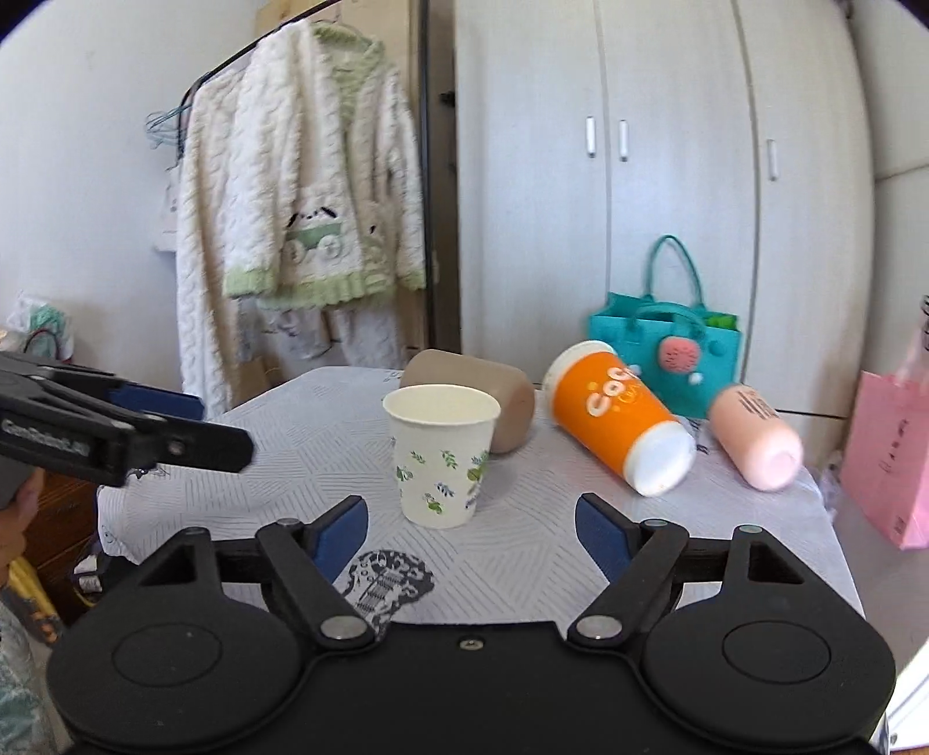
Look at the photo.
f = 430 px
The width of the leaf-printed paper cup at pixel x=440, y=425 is 2.3 inches.
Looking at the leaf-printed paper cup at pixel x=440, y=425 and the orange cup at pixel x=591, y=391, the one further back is the orange cup.
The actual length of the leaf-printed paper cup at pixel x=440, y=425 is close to 3.8 inches.
